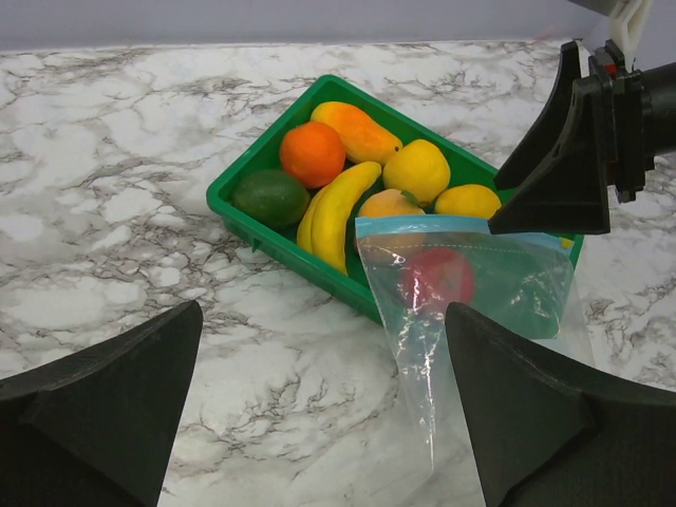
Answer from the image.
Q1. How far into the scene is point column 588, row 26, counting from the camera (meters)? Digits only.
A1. 0.809

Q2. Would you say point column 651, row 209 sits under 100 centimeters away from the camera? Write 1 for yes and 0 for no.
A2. 1

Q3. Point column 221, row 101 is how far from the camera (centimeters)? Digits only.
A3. 54.4

